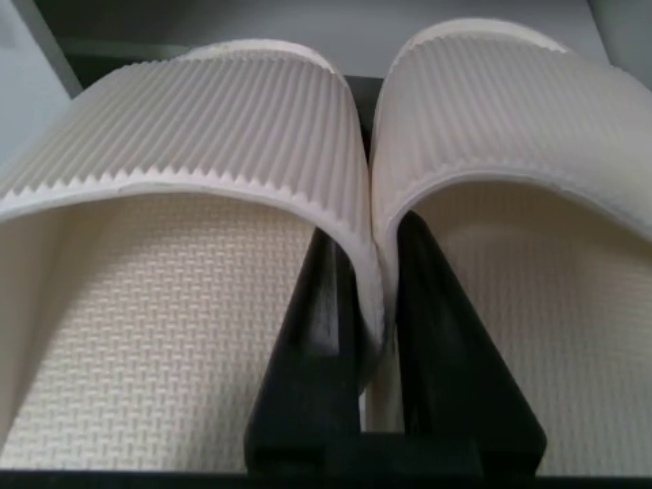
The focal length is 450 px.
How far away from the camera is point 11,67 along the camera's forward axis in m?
0.213

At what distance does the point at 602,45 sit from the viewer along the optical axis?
26.7cm

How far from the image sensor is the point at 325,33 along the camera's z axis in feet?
0.866

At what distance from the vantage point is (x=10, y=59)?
209 millimetres

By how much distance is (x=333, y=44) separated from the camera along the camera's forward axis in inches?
10.36

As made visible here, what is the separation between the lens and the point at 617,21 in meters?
0.250

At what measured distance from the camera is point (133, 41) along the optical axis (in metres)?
0.264

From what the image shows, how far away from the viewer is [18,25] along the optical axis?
19.3cm

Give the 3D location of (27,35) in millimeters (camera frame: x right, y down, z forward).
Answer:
(-131, -92, 198)

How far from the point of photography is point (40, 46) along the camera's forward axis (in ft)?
0.665

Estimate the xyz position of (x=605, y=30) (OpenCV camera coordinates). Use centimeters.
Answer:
(16.9, -13.0, 26.4)
